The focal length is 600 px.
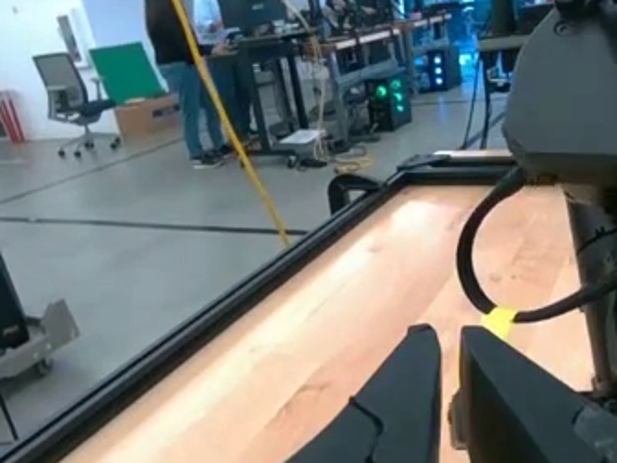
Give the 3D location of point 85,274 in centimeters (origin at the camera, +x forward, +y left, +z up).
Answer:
(325.3, 113.0, -22.8)

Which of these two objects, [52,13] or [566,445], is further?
[52,13]

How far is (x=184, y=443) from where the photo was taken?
0.388m

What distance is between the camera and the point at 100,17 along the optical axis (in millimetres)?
6201

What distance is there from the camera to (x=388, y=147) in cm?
456.9

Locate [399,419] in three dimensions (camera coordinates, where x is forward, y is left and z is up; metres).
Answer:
(0.068, -0.011, -0.022)

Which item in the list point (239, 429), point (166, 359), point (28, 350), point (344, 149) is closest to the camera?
point (239, 429)

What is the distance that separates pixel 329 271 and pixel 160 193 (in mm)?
4168

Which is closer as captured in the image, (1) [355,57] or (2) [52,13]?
(1) [355,57]

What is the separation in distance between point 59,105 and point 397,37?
131.47 inches

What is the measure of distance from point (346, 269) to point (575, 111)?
429 mm

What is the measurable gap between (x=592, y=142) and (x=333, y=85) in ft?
16.071

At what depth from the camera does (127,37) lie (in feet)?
20.903

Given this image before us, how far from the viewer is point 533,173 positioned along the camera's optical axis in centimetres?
18.9

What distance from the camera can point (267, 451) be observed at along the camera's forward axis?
14.32 inches

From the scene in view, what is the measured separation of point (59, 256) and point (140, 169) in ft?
6.341

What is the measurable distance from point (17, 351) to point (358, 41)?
370.3cm

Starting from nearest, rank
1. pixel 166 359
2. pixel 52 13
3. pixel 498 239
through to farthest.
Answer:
pixel 166 359
pixel 498 239
pixel 52 13

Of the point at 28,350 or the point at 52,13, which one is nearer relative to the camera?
the point at 28,350

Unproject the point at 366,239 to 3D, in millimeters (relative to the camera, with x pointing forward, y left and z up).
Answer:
(668, -67, -10)

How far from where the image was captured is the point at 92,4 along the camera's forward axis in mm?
6141

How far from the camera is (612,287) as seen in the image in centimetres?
21.0

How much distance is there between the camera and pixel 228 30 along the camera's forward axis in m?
4.382
